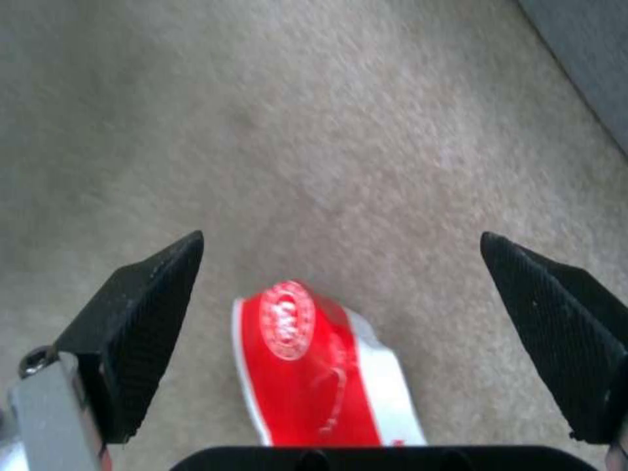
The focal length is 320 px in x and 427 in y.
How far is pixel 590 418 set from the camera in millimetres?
75

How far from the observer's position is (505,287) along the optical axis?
107 millimetres

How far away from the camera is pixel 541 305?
9.0cm

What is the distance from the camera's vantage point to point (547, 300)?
3.45 inches

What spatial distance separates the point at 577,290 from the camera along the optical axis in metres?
0.08

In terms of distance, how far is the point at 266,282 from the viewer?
0.891 feet

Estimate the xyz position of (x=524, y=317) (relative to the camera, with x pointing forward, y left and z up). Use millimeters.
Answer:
(97, -65, -19)

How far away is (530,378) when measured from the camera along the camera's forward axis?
245 mm

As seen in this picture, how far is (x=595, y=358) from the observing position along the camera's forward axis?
0.07 meters

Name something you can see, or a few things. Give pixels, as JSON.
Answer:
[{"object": "red-and-white packet", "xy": [320, 366]}]

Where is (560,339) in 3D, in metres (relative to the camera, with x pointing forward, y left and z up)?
(0.084, -0.065, -0.021)
